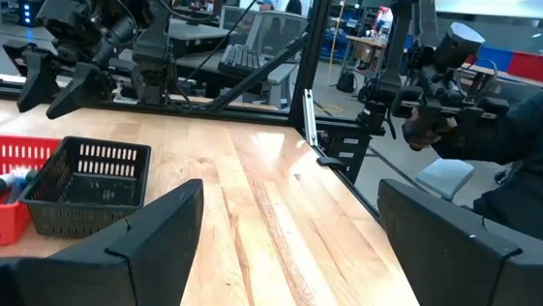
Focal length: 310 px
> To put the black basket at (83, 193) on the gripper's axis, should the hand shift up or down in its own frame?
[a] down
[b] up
a
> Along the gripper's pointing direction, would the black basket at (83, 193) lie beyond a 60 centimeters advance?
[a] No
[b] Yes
a
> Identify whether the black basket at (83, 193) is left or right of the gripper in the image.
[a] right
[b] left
b
